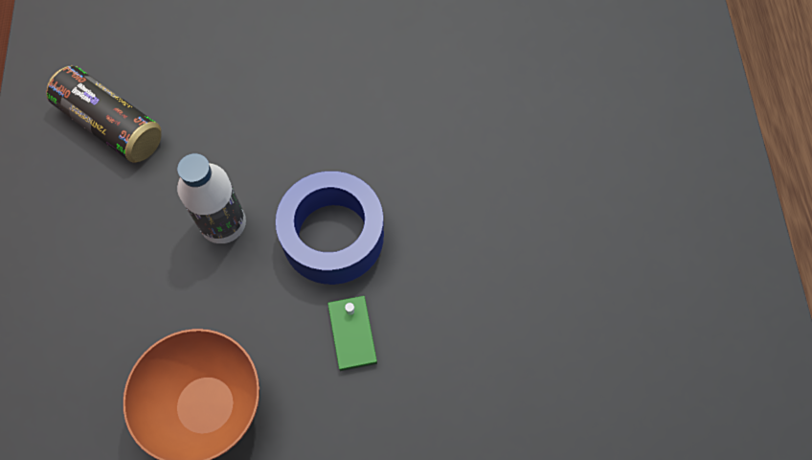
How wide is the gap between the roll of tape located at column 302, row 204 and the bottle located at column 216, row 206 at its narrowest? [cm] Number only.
4.3
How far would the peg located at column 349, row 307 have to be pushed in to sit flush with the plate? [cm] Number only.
1.4
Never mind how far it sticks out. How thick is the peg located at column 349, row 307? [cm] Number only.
0.9
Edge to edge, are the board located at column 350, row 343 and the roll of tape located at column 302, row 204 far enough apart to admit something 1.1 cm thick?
Yes.
